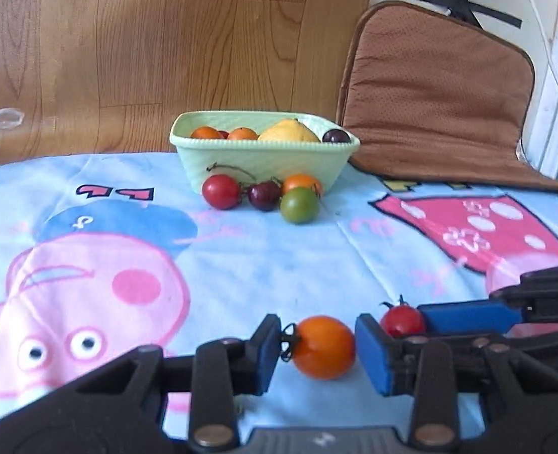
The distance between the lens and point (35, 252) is 222 mm.
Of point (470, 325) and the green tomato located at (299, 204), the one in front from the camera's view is point (470, 325).
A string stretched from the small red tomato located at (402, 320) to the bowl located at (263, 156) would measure 181 mm.
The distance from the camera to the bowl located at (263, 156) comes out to 298 mm.
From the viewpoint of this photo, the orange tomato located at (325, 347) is 145 mm away.
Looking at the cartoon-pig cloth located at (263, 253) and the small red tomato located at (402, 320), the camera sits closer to the small red tomato.
